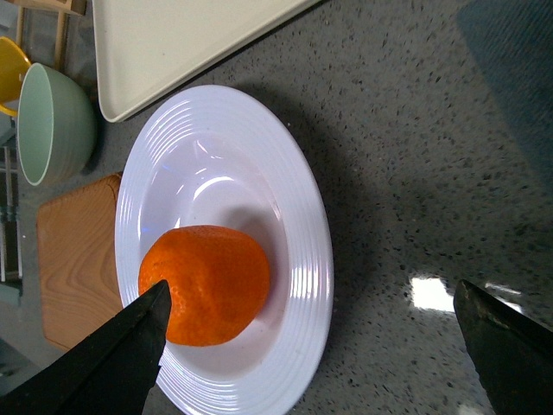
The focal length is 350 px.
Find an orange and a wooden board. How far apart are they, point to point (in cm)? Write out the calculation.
Orange: at (213, 267), depth: about 17.6 cm
Wooden board: at (75, 222), depth: about 42.4 cm
Difference across the image: about 21.8 cm
Depth difference = 42.4 - 17.6 = 24.8 cm
Distance = sqrt(difference across the image^2 + depth difference^2) = sqrt(21.8^2 + 24.8^2) = 33.0 cm
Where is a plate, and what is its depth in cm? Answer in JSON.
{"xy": [213, 160], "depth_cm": 23.9}
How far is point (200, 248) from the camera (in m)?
0.180
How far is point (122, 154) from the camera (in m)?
0.364
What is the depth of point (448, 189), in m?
0.153
